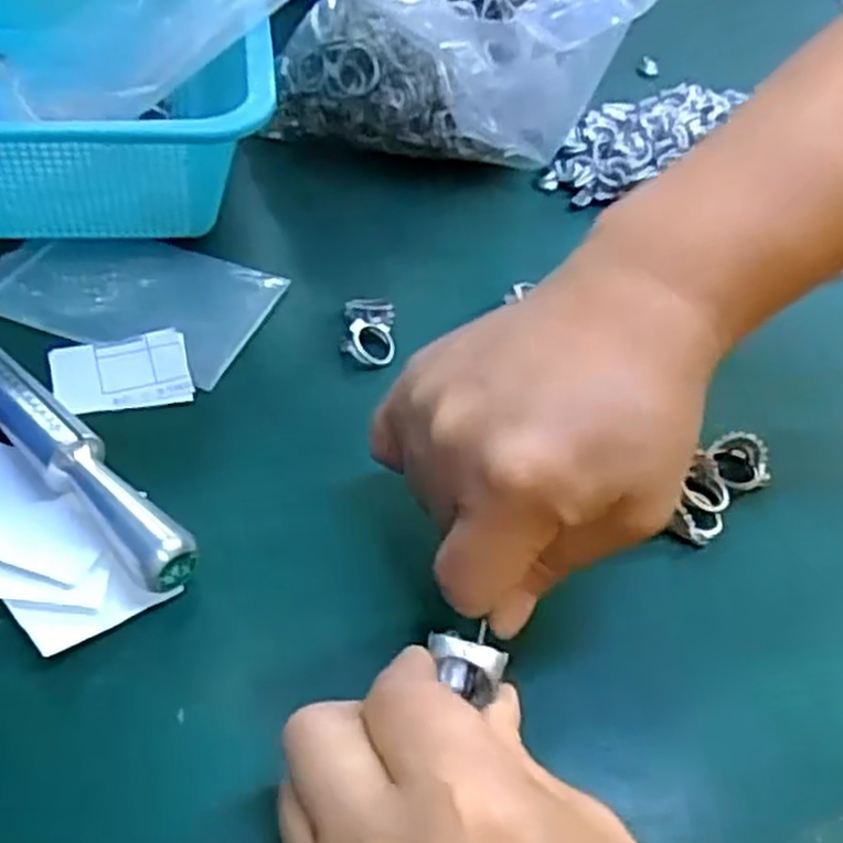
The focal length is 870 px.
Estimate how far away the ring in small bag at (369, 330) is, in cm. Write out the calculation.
Opposite edges: (369, 300), (369, 369)
Physical size ≈ 3.0 cm
Apparent size = 369 − 300 = 69 px
Depth = focal length × physical size / apparent size = 870 × 3.0 / 69 = 37.8 cm
